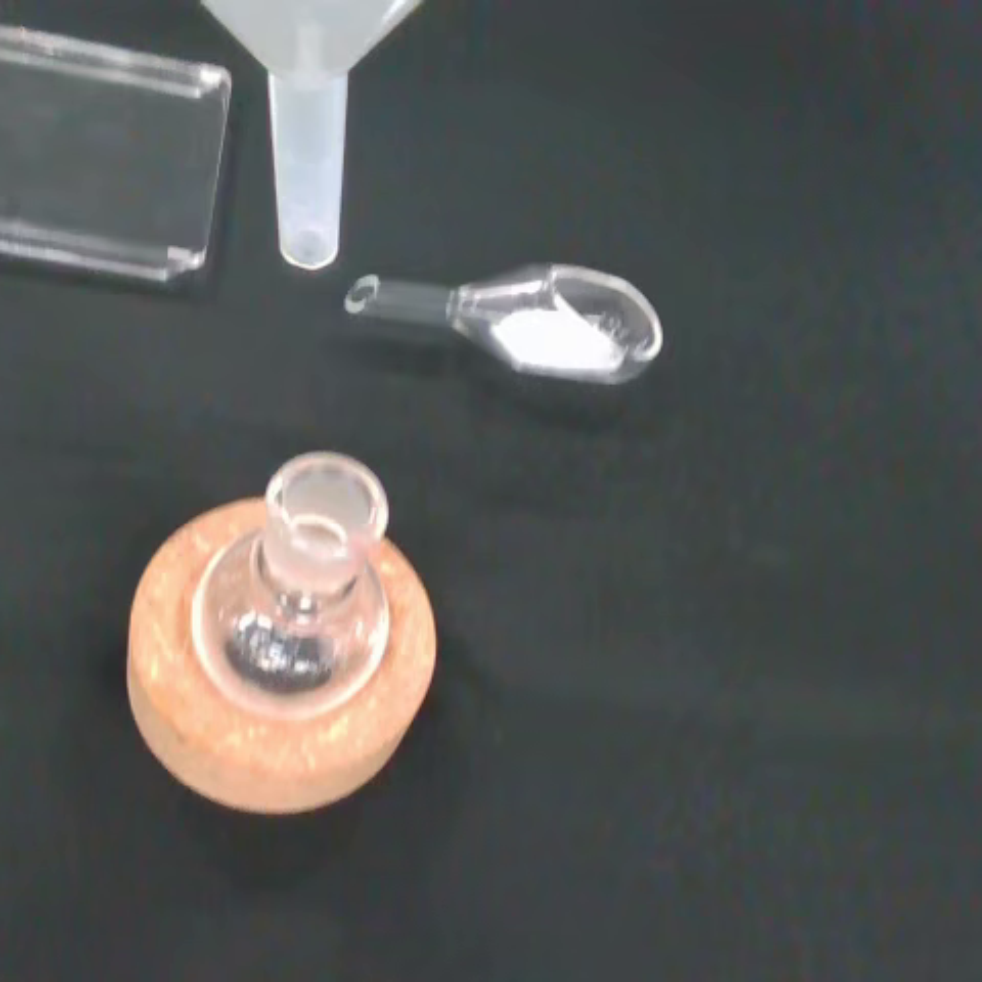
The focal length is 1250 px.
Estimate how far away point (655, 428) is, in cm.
41.5
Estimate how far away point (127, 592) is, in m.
0.344
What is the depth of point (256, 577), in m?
0.290
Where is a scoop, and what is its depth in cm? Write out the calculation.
Pixel: (559, 322)
Opposite edges: (350, 292), (662, 335)
Apparent size = √((662 − 350)² + (335 − 292)²) = 315 px
Physical size ≈ 10.6 cm
Depth = focal length × physical size / apparent size = 1250 × 10.6 / 315 = 42.1 cm
